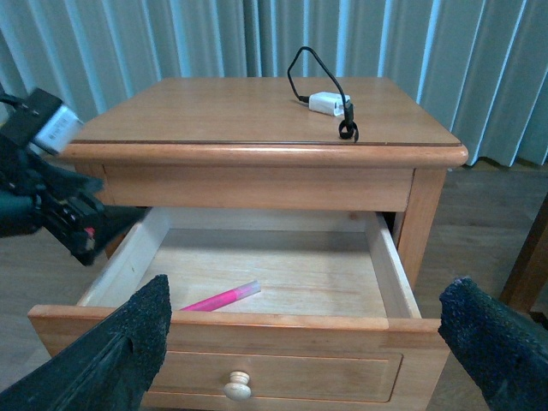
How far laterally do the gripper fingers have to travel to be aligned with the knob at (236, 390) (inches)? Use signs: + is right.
-1.7

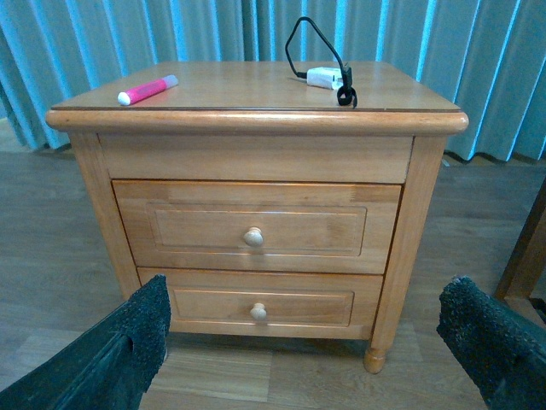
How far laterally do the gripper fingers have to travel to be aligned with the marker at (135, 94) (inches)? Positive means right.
-6.7

